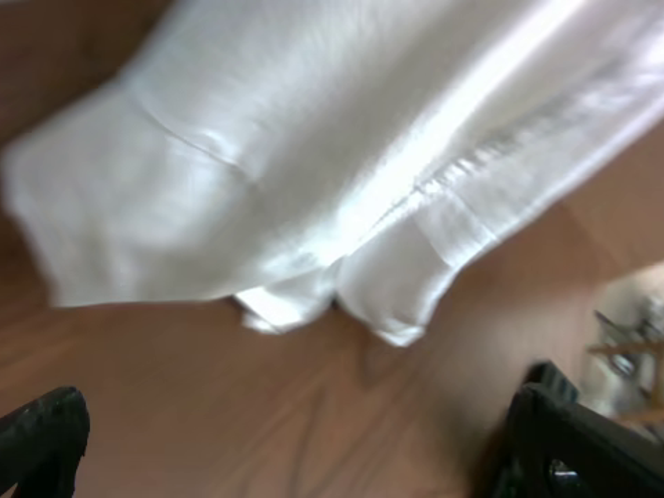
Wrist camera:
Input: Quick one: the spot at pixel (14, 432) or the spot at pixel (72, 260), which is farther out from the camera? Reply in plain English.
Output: The spot at pixel (72, 260) is deeper.
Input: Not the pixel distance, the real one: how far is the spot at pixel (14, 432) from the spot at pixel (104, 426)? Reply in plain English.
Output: ~12.4 inches
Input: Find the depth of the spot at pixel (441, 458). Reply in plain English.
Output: About 19.0 inches from the camera.
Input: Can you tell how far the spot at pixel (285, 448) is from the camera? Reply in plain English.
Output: Somewhere near 15.9 inches.
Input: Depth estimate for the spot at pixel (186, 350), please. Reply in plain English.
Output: 15.5 inches or so.
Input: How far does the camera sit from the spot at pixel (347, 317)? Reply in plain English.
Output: The camera is 19.7 inches from the spot at pixel (347, 317).
